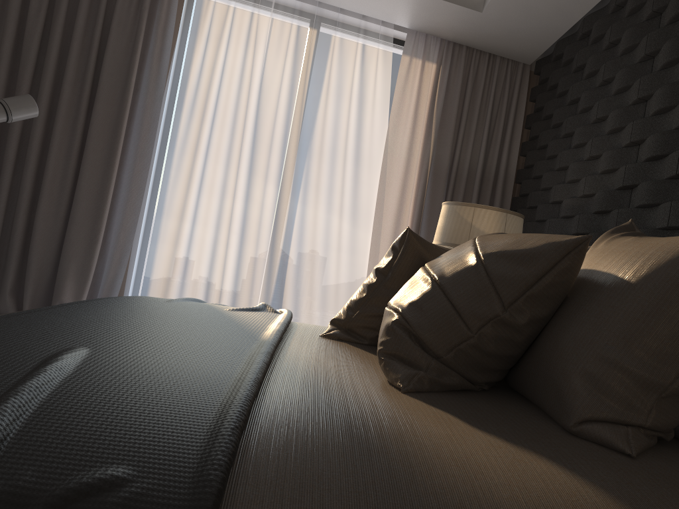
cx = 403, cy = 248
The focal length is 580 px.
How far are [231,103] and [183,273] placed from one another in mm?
1136

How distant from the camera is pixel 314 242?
393 centimetres

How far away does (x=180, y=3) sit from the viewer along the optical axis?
12.1 feet

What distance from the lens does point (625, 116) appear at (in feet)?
8.88

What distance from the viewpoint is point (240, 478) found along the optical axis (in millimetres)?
726

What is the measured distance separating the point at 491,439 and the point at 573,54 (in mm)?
3079

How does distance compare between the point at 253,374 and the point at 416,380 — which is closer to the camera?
the point at 253,374

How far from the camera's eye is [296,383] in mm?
1133

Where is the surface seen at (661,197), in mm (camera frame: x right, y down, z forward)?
(1014, -203, 2294)

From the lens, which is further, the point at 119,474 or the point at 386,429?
the point at 386,429

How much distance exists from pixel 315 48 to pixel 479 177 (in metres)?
1.43

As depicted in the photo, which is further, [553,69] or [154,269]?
[553,69]

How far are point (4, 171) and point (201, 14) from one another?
1480 millimetres

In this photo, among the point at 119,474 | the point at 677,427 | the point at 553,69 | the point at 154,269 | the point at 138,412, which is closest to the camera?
the point at 119,474

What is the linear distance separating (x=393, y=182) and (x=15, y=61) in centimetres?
237

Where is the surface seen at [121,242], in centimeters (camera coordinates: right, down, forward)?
(-169, -3, 349)

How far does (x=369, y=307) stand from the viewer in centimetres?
178

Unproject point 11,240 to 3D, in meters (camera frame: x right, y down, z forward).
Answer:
(-2.21, -0.04, 3.29)

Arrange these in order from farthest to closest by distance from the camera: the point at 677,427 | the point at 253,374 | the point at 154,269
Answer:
1. the point at 154,269
2. the point at 677,427
3. the point at 253,374

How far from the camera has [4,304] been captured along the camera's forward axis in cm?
326

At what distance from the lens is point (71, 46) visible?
3.39 metres

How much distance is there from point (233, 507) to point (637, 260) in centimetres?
90

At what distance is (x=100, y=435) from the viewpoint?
0.72 m
